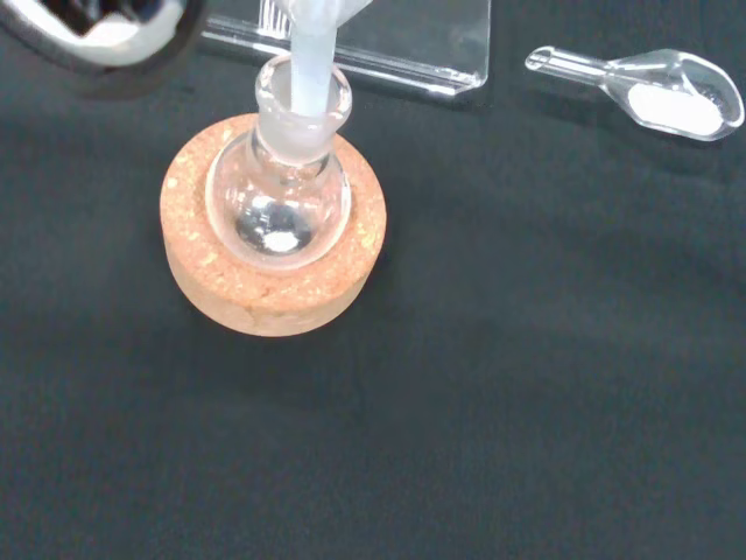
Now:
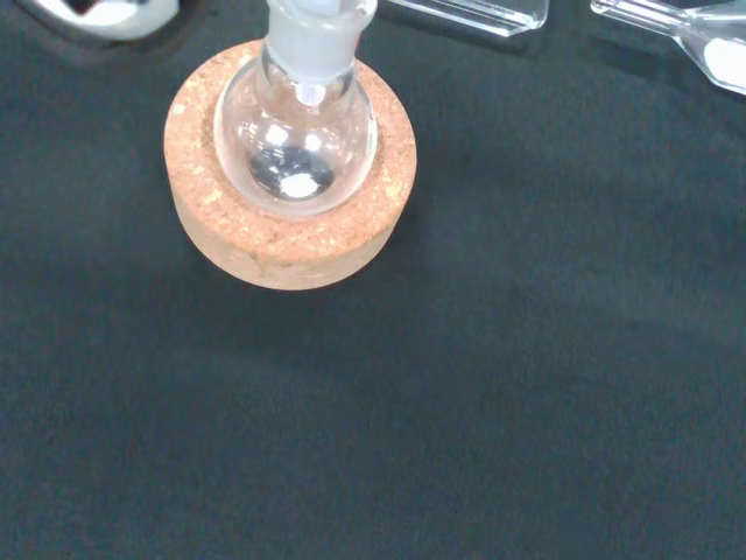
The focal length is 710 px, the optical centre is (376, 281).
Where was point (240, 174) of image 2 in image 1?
[230, 236]
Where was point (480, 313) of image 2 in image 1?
[452, 344]
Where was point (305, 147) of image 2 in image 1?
[288, 210]
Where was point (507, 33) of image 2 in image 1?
[454, 92]
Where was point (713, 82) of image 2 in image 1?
[638, 122]
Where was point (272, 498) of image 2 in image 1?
[280, 529]
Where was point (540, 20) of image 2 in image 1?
[482, 79]
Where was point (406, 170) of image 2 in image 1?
[377, 223]
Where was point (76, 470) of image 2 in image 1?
[99, 519]
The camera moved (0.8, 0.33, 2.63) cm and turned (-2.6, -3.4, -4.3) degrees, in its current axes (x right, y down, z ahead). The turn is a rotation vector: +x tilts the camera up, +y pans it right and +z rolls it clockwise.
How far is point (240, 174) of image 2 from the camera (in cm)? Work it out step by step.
Match in image 1: (230, 236)
Lens distortion: small
Corrected for the turn = (230, 236) rotated by (2.6, 3.4, 4.3) degrees = (278, 195)
Disparity in x = 278 − 240 = 38 px
Pixels from centre = 278 − 376 = -98 px
Depth = (focal length × move right − pixels from centre × move ahead) / disparity = (710 × 0.8 − (-98) × 2.63) / 38 = (568 − (-257.74)) / 38 = 825.74 / 38 = 21.7 cm
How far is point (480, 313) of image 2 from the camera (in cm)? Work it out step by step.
Match in image 1: (452, 344)
Lens distortion: small
Corrected for the turn = (452, 344) rotated by (2.6, 3.4, 4.3) degrees = (491, 319)
Disparity in x = 491 − 480 = 11 px
Pixels from centre = 491 − 376 = 115 px
Depth = (focal length × move right − pixels from centre × move ahead) / disparity = (710 × 0.8 − 115 × 2.63) / 11 = (568 − 302.45) / 11 = 265.55 / 11 = 24.1 cm
